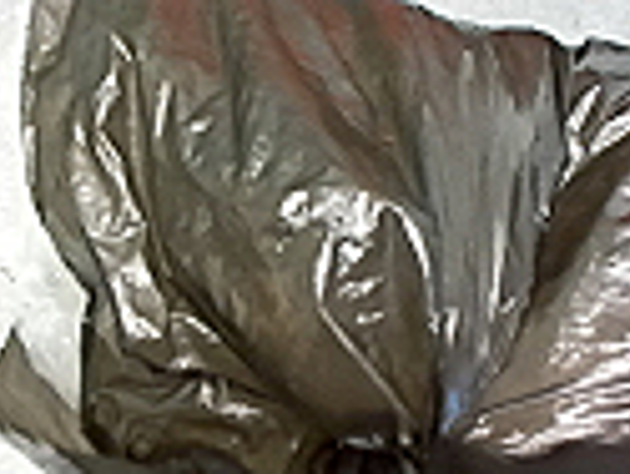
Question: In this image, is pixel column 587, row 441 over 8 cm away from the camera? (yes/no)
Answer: yes

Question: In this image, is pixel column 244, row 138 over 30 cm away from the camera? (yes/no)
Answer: no

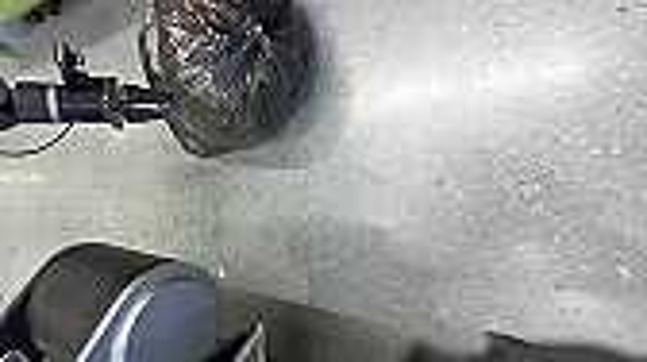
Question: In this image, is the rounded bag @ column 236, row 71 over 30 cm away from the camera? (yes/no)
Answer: yes

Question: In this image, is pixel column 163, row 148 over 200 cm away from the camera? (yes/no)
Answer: no

